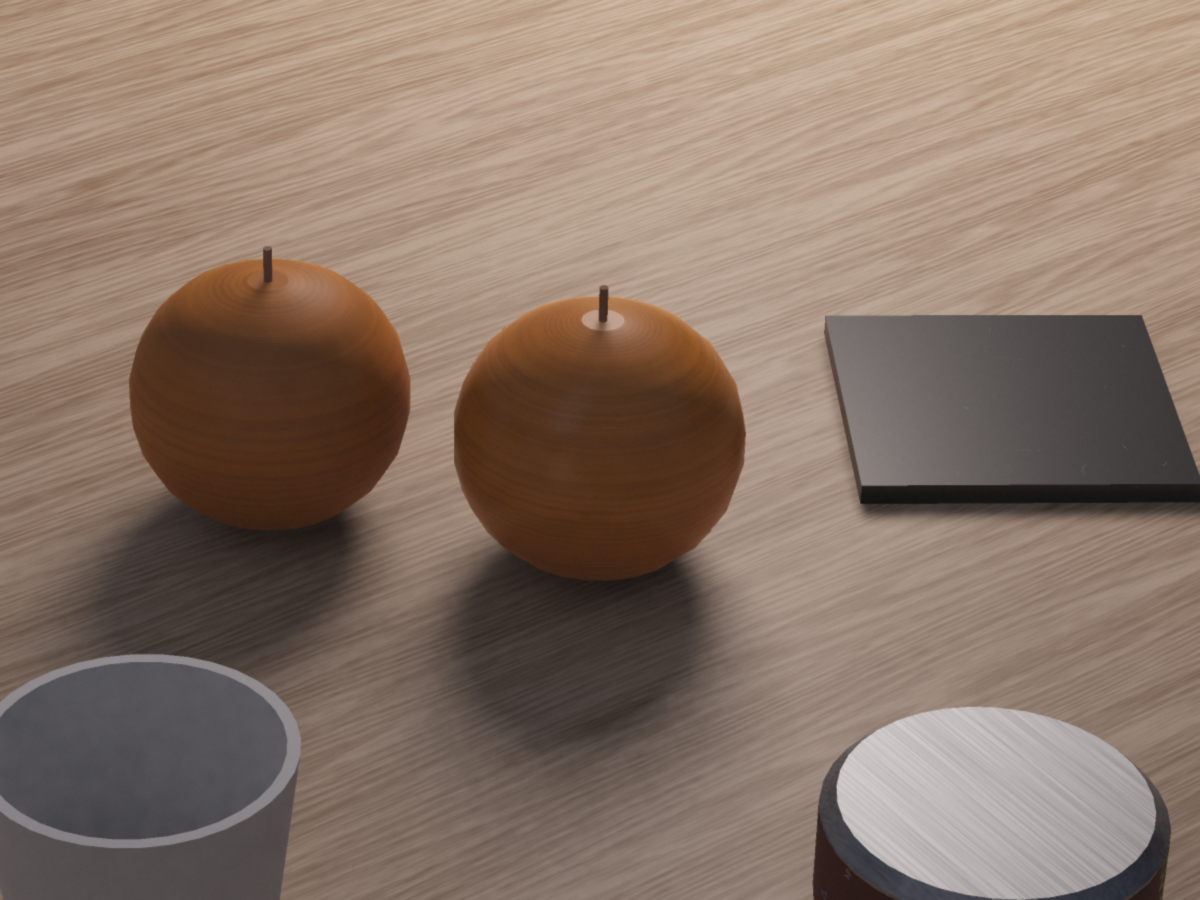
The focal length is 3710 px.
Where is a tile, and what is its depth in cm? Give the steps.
Pixel: (1007, 410)
Endpoints: (840, 409), (1175, 409)
Size in pixels = 1175 − 840 = 335 px
Physical size ≈ 10.1 cm
Distance = focal length × physical size ÷ size in pixels = 3710 × 10.1 ÷ 335 = 111.9 cm
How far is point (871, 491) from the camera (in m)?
1.07
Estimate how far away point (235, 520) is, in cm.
103.2
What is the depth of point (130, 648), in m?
1.00
